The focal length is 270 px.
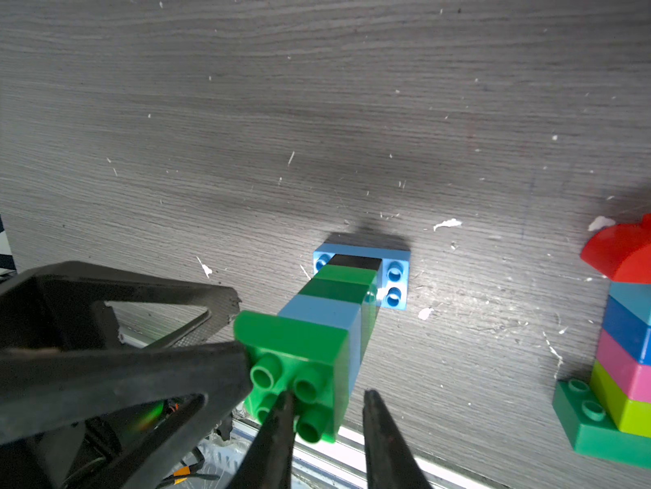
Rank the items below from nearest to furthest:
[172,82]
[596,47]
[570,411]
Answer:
[596,47] < [570,411] < [172,82]

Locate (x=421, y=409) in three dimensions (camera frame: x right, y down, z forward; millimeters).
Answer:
(75, 120, 210)

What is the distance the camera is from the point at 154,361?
8.4cm

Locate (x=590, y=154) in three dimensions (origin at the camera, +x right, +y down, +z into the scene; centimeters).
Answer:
(13.5, -4.3, 13.5)

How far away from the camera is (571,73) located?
13.0 centimetres

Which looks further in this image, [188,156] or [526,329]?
[188,156]

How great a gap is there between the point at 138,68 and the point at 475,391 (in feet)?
1.124

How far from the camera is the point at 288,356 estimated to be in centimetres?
9.0

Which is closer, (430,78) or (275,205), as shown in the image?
(430,78)

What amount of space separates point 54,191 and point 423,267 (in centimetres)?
38.6

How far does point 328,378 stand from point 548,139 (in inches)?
6.16

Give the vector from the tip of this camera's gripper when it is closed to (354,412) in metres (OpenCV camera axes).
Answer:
(0.021, 0.084, 0.140)

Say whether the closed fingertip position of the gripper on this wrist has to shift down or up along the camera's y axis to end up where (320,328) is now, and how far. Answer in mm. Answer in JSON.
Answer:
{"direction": "up", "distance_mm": 22}

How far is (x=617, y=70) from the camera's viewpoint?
4.87 inches

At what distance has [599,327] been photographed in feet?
0.498

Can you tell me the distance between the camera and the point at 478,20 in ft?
0.453

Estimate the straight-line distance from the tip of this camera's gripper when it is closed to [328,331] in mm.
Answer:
23

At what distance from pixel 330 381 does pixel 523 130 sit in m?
0.153

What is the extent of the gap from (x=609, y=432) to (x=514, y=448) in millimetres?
72

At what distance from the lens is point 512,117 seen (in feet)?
0.468

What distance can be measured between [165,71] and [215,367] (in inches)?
8.67

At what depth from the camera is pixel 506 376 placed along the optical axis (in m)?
0.179

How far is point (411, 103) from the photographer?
0.159 meters

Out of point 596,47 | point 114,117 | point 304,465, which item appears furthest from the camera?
point 304,465

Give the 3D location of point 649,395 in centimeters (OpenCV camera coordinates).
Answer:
(15.5, 6.7, 12.4)

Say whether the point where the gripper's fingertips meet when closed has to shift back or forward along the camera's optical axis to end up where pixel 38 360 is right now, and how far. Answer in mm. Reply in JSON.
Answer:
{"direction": "back", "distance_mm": 19}

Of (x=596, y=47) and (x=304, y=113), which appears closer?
(x=596, y=47)
